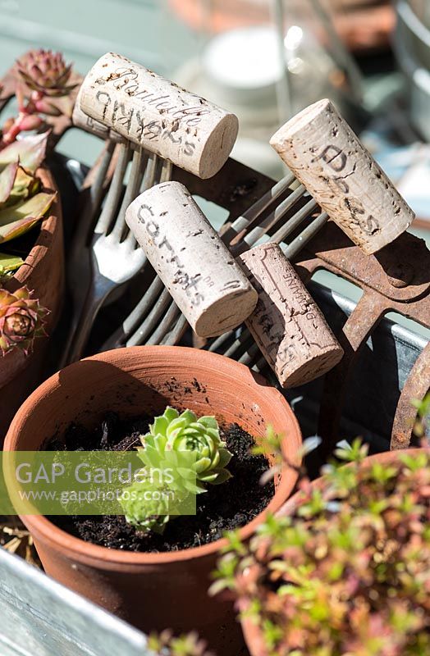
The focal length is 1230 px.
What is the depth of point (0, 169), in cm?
38.8
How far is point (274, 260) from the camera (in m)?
0.351
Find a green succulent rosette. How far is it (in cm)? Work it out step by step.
Location: (176, 467)
Opposite edges: (136, 525), (210, 416)
Apparent span = sqrt((210 - 136)**2 + (525 - 416)**2) = 132 px
Actual span ~ 3.5 cm
Distance from the camera = focal length * actual span / apparent span = 1230 * 3.5 / 132 = 32.6 cm
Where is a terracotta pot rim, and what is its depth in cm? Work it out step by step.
Location: (149, 558)
Opposite edges: (36, 535), (280, 395)
Apparent span = sqrt((280 - 36)**2 + (535 - 395)**2) = 281 px
Actual span ~ 7.1 cm
Distance from the camera = focal length * actual span / apparent span = 1230 * 7.1 / 281 = 31.1 cm
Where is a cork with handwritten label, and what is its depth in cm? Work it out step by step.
Location: (158, 115)
Opposite edges: (86, 75), (229, 154)
Apparent span = sqrt((229 - 86)**2 + (154 - 75)**2) = 163 px
Actual span ~ 4.7 cm
Distance from the camera = focal length * actual span / apparent span = 1230 * 4.7 / 163 = 35.5 cm
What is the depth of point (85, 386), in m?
0.360
